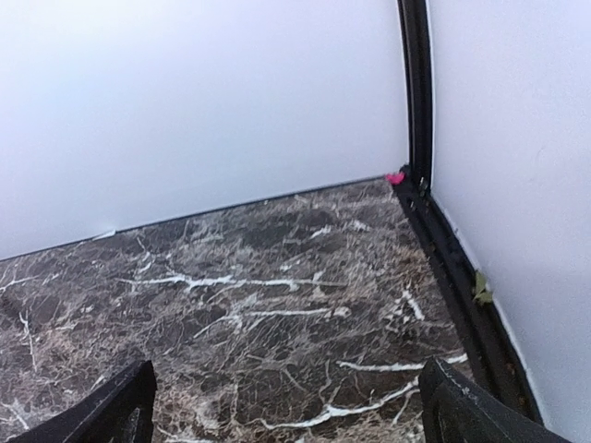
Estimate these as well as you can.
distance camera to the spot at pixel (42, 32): 12 inches
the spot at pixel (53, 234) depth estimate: 22 inches
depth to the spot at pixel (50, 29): 12 inches
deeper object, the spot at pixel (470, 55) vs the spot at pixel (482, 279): the spot at pixel (482, 279)
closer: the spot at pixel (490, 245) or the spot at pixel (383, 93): the spot at pixel (490, 245)
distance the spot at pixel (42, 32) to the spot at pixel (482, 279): 27 inches
